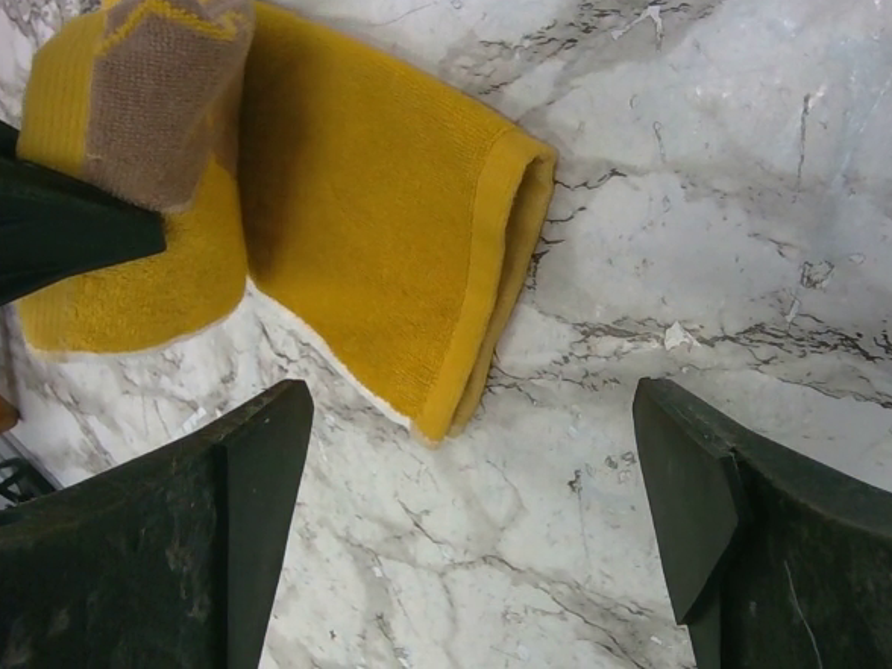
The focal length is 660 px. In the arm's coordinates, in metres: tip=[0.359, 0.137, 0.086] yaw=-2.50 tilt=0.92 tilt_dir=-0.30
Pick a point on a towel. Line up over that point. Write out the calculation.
Towel: pixel (384, 184)
Spot straight below the gripper: (622, 333)
Offset right in the picture ≈ -0.092 m
Offset up in the picture ≈ 0.047 m
Picture right, in the arm's axes = (cos(yaw), sin(yaw)) = (cos(-2.50), sin(-2.50)) = (-0.801, -0.598)
Picture up, in the arm's axes = (-sin(yaw), cos(yaw)) = (0.598, -0.801)
Move = offset right × picture right + offset up × picture up = -0.092 × (-0.801, -0.598) + 0.047 × (0.598, -0.801) = (0.102, 0.017) m
Target = tip + move = (0.359, 0.137) + (0.102, 0.017) = (0.461, 0.154) m
Distance to move = √(0.102² + 0.017²) = 0.103 m
Lined up before moving (within 0.02 m)? 0.103 ≥ 0.02, so no
